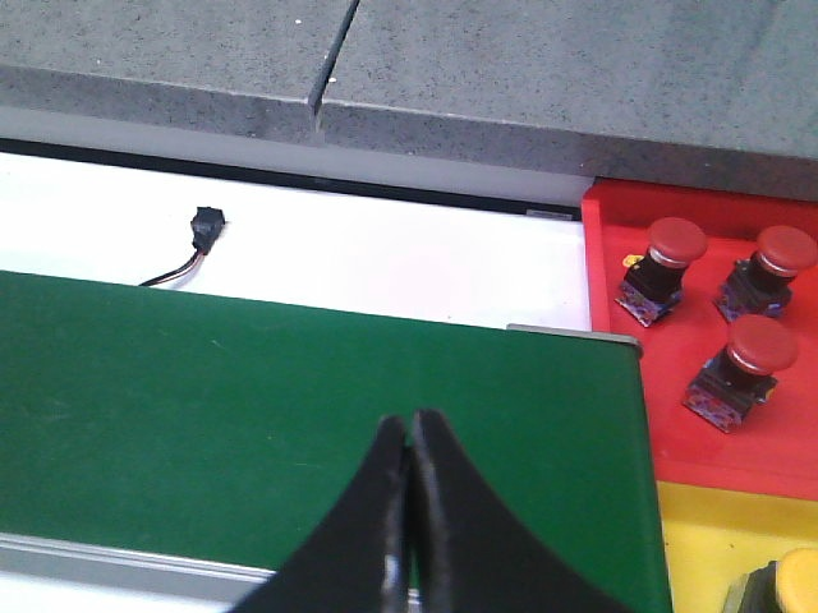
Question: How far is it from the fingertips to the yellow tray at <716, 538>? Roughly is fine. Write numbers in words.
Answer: Thirty-two centimetres

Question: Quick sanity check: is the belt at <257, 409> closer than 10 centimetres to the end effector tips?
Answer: No

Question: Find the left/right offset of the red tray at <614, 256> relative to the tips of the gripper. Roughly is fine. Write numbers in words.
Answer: Sixteen centimetres right

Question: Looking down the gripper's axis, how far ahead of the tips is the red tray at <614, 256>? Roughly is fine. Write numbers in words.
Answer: Thirty-eight centimetres

